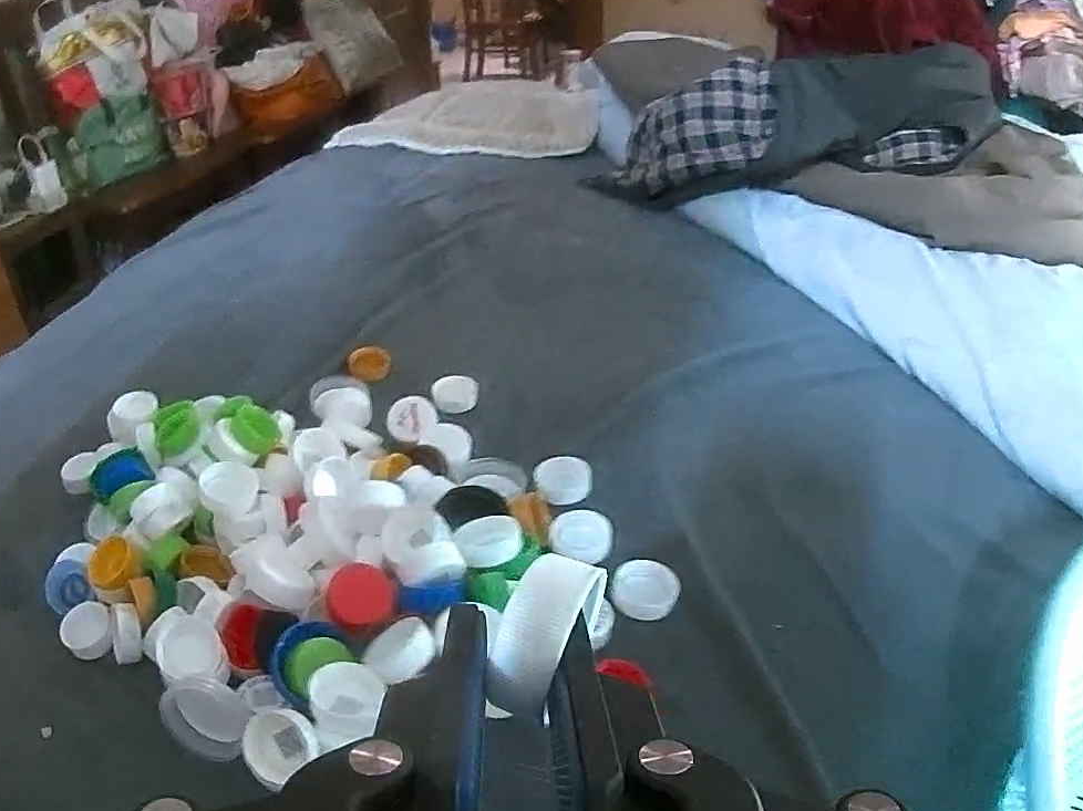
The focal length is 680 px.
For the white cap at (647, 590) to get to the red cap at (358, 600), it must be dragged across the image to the left.
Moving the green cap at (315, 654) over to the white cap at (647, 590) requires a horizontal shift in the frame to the right.
